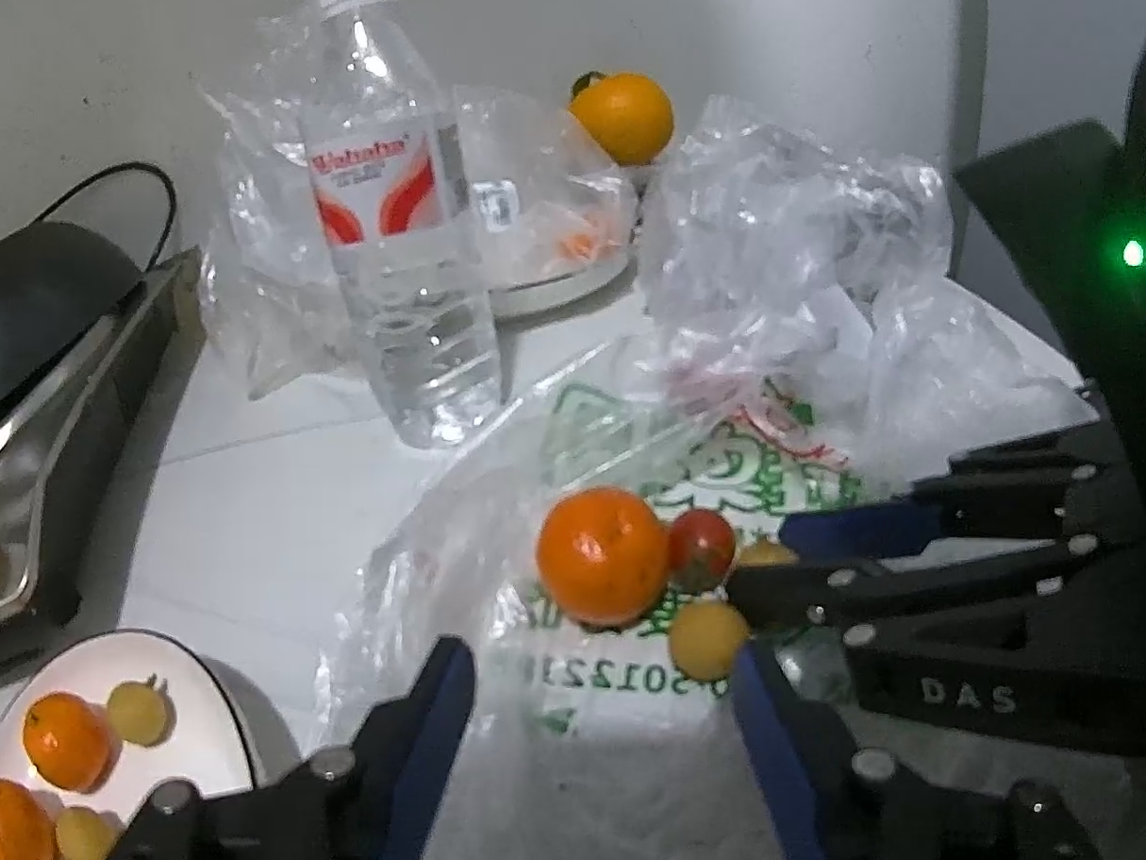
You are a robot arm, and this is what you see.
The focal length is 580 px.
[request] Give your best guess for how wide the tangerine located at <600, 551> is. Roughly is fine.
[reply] 4 cm
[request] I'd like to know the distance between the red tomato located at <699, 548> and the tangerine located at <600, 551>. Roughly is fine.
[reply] 4 cm
